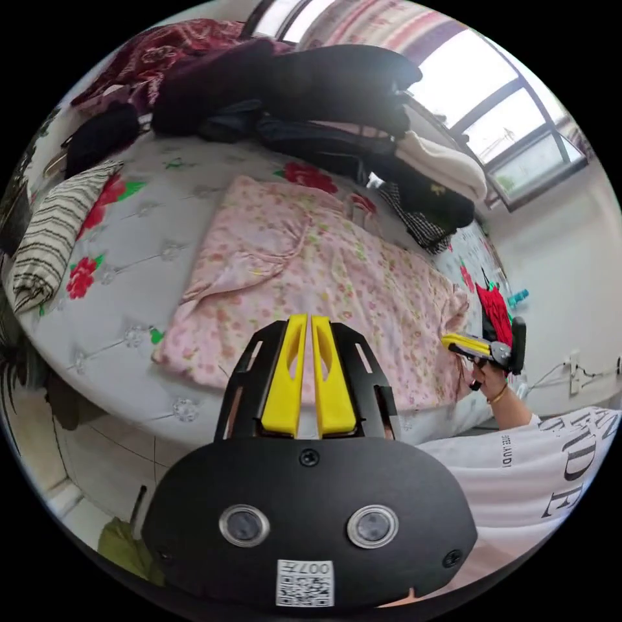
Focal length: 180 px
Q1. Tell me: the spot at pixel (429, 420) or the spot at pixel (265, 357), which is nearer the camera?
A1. spot at pixel (265, 357)

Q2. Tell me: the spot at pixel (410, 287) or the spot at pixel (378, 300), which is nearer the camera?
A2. spot at pixel (378, 300)

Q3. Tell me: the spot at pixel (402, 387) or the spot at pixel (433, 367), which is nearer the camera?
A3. spot at pixel (402, 387)

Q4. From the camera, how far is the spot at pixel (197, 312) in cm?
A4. 20.5

